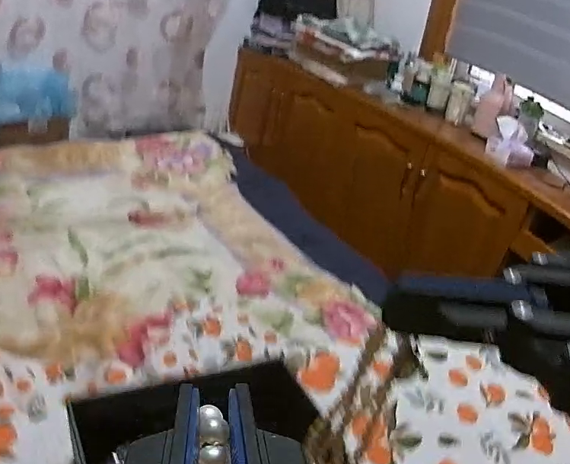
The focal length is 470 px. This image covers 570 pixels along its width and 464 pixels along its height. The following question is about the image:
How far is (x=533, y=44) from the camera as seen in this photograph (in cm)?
153.1

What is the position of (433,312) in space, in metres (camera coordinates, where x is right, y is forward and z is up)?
(0.049, 0.147, -0.025)

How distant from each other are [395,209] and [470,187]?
304 millimetres

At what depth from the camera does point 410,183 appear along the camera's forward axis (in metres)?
1.518

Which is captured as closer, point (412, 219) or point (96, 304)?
point (96, 304)

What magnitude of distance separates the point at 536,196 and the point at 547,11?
2.827 feet

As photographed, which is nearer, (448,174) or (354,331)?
(354,331)

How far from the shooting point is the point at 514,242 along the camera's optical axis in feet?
4.065

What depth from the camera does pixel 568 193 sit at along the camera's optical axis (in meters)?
1.304

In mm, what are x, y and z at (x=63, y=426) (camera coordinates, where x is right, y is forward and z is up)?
(-133, 244, -117)

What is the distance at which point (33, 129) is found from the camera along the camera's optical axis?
1566 millimetres

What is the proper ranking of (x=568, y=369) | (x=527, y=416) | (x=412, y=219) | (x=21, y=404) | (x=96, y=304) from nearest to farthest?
1. (x=568, y=369)
2. (x=527, y=416)
3. (x=21, y=404)
4. (x=96, y=304)
5. (x=412, y=219)

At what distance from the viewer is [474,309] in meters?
0.145

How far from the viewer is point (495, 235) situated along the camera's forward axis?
1.288 meters

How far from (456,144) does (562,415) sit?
1.156m

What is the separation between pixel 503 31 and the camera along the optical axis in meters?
1.628

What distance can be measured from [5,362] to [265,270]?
1.793ft

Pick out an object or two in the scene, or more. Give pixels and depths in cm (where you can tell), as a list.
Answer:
- black jewelry box (132, 411): 22.7 cm
- wooden cabinet (406, 168): 152.7 cm
- brown strand (342, 414)
- pearl necklace (214, 453)
